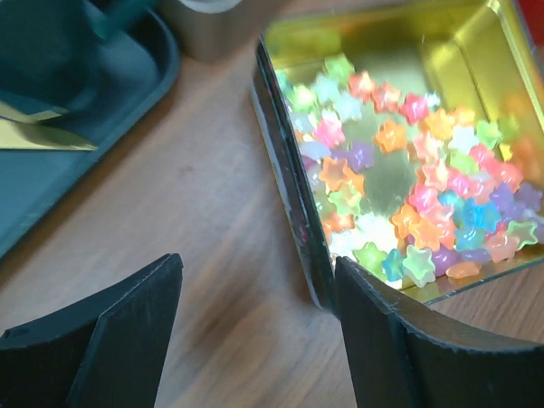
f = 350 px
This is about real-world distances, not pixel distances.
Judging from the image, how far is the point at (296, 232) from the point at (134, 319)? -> About 0.138 m apart.
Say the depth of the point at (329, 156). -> Looks like 0.230 m.
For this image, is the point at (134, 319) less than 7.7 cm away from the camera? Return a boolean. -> false
